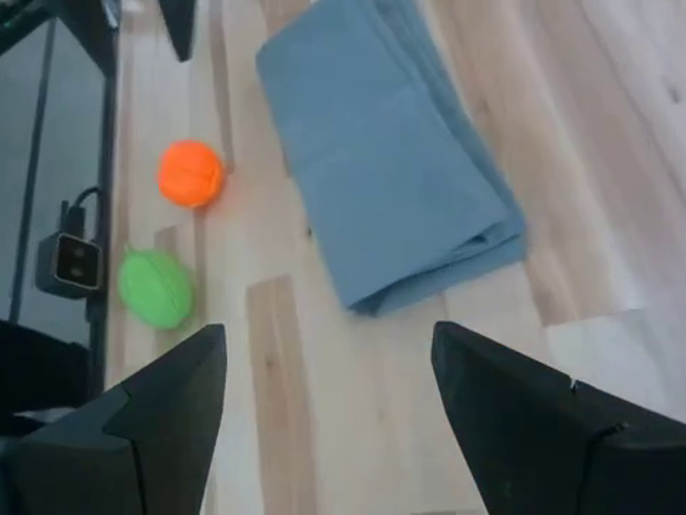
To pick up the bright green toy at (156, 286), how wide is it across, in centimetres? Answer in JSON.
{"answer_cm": 5.3}

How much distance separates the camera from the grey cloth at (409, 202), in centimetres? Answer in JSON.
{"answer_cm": 26.4}

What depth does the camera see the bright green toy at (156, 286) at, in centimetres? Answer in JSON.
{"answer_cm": 32.6}

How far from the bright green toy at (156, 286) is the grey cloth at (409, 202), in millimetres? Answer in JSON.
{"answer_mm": 180}

